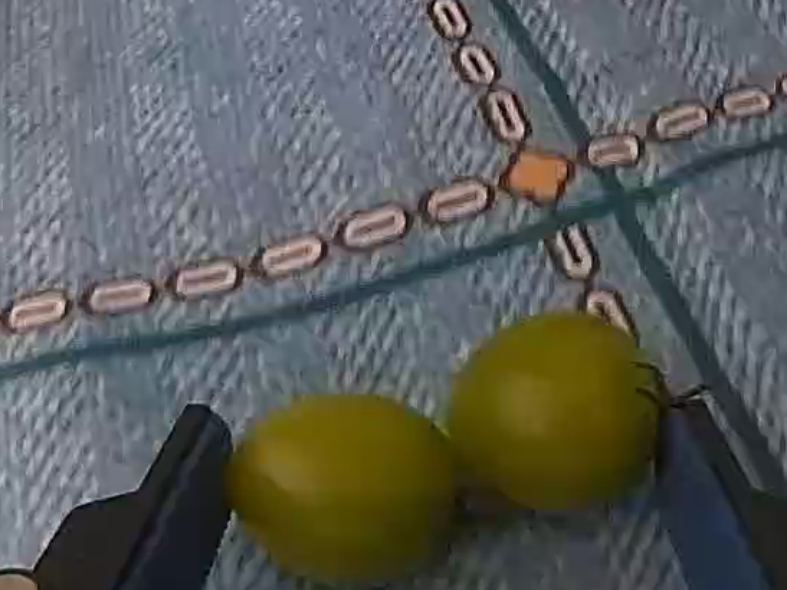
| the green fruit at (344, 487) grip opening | 0.030 m |
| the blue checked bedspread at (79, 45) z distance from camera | 0.191 m |
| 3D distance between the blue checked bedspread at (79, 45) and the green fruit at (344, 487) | 0.132 m |
